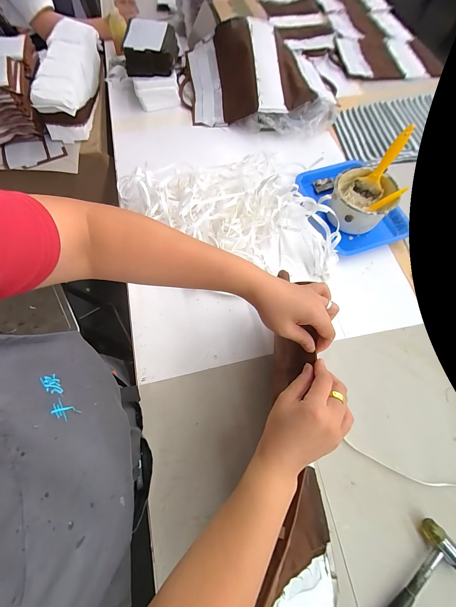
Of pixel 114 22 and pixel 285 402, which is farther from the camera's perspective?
pixel 114 22

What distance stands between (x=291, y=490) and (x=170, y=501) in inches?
11.26

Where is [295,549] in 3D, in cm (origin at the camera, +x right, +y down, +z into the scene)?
(10.3, 37.5, 36.7)

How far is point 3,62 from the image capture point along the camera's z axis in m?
0.73

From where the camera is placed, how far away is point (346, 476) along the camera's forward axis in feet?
1.45

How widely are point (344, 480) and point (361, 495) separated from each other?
0.03m

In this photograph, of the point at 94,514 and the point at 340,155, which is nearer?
the point at 94,514

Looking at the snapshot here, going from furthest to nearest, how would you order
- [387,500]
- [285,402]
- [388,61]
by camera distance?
[388,61] → [387,500] → [285,402]

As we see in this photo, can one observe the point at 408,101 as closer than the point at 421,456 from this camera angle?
No

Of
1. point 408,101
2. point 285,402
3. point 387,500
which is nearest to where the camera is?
point 285,402

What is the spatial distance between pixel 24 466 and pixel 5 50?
1196 mm

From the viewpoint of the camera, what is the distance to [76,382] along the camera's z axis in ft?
0.69

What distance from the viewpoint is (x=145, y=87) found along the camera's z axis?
2.549ft

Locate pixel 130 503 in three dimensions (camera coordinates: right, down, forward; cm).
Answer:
(-9.2, 18.9, 22.8)

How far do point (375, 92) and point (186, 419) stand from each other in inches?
44.94

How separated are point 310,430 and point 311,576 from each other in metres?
0.34

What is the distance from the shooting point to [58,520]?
14.7 cm

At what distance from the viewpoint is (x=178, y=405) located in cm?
47.5

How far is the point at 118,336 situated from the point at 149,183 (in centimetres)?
95.9

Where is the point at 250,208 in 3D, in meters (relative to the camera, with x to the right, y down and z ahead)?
(0.054, -0.228, 0.578)

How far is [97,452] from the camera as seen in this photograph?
20.1cm

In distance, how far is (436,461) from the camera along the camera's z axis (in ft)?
1.46

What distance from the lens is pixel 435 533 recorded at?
0.39 m
